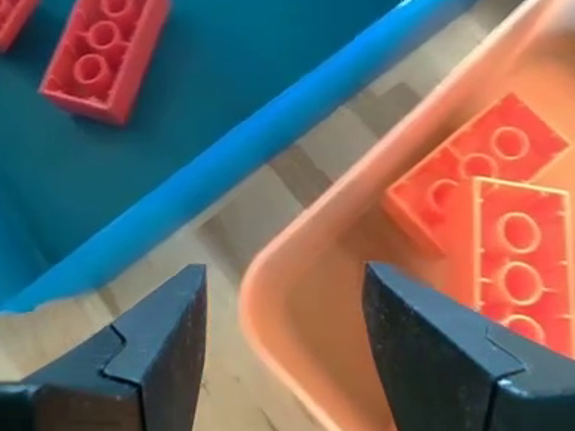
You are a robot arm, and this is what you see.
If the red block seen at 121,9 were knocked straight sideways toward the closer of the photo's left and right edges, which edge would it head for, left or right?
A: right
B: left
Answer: B
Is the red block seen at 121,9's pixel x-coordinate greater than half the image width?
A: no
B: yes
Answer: A
